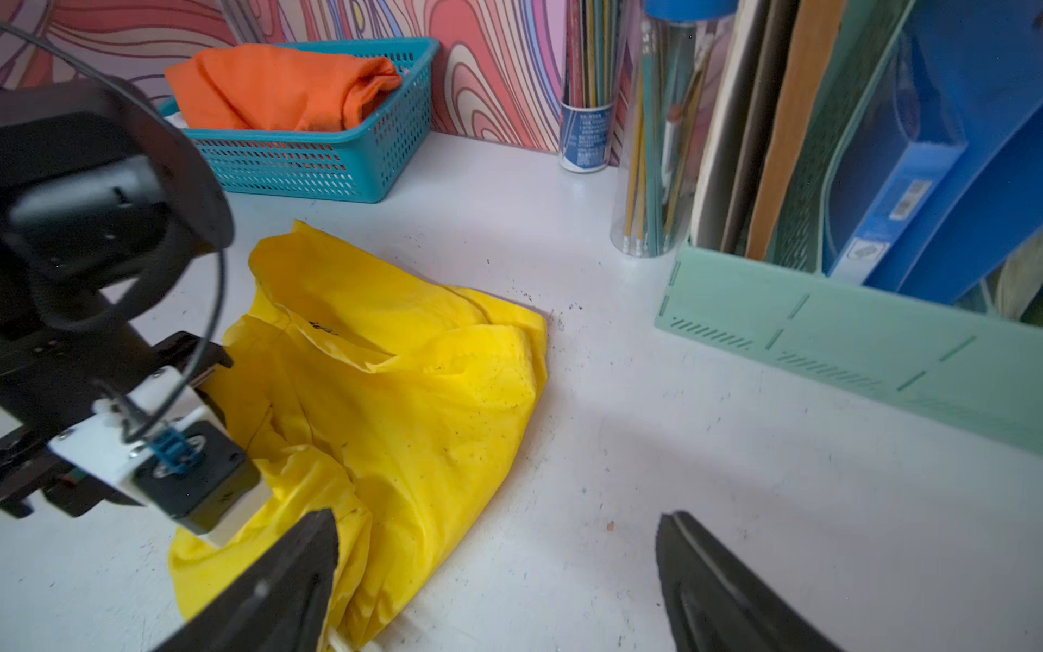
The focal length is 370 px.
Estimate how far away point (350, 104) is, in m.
0.417
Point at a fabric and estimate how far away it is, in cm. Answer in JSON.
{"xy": [247, 87], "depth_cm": 43.7}
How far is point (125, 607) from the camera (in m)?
0.246
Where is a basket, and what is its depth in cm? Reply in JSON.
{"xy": [345, 166], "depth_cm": 44.2}
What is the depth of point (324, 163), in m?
0.447
